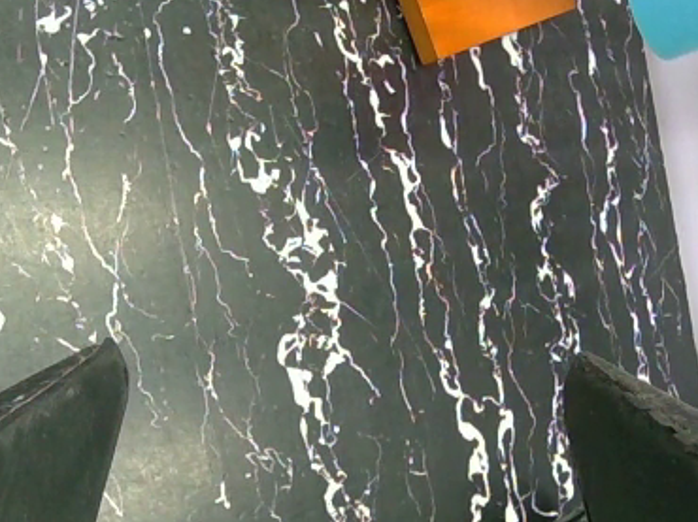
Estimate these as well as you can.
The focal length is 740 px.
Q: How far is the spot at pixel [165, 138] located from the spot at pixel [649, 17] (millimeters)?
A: About 296 millimeters, straight-line.
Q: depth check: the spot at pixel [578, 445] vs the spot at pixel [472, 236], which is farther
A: That would be the spot at pixel [472, 236].
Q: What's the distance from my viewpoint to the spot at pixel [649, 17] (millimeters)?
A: It's 438 millimeters away.
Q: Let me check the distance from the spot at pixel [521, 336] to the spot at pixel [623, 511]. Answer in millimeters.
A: Close to 523 millimeters.
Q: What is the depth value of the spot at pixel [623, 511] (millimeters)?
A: It's roughly 114 millimeters from the lens.
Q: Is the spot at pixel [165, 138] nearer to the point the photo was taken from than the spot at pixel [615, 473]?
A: no
